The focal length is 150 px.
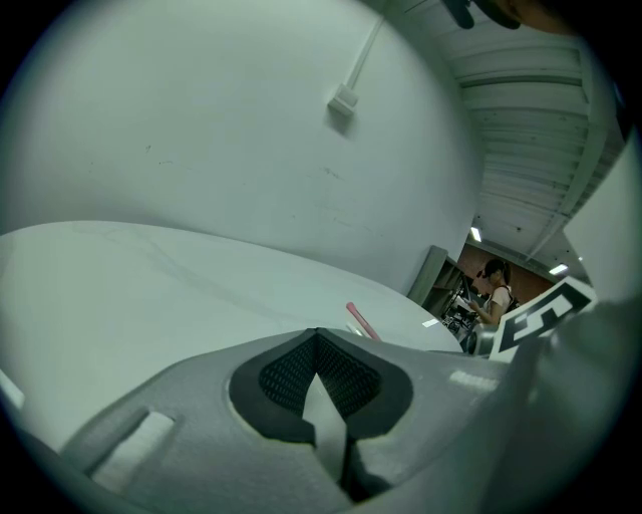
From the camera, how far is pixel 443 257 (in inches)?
35.23

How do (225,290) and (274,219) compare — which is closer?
(225,290)

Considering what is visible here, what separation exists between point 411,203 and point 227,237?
35.07 inches

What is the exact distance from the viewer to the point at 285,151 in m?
0.416

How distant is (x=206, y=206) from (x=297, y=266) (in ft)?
1.089

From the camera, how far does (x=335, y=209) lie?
0.564 m

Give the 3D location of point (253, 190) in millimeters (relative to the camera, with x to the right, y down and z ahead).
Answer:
(-204, -199, 422)

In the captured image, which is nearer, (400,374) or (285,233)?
(400,374)

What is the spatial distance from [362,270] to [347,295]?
15.58 inches

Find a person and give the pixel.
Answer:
(491,292)

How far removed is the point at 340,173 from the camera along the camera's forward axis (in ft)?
1.698

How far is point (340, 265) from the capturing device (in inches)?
26.41

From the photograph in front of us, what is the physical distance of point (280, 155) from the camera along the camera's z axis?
0.415 metres

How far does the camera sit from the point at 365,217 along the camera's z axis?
638mm

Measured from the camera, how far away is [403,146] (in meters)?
0.587

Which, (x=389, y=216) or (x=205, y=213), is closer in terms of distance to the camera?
(x=205, y=213)

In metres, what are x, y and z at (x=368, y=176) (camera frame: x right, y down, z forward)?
(0.202, -0.327, 0.571)

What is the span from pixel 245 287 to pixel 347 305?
0.709ft
